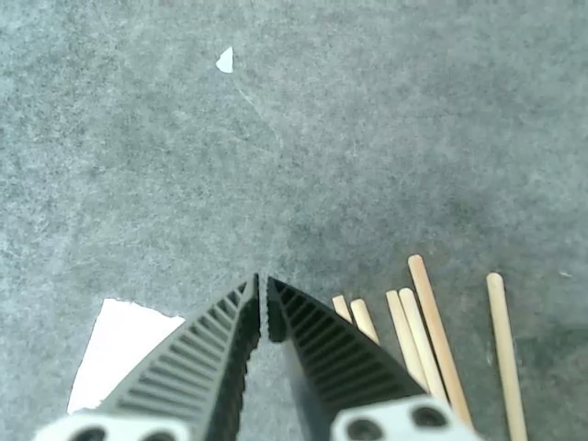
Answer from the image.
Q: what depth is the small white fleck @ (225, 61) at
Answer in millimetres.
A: 174 millimetres from the camera.
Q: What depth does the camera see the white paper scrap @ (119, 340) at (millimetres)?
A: The white paper scrap @ (119, 340) sits about 171 millimetres away.
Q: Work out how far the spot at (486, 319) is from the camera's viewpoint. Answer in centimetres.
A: Approximately 16.7 centimetres.
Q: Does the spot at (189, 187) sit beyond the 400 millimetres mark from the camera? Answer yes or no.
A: no
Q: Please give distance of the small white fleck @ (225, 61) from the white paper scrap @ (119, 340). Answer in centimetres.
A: I'd say 12.4 centimetres.
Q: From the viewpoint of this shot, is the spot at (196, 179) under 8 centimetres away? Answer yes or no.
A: no
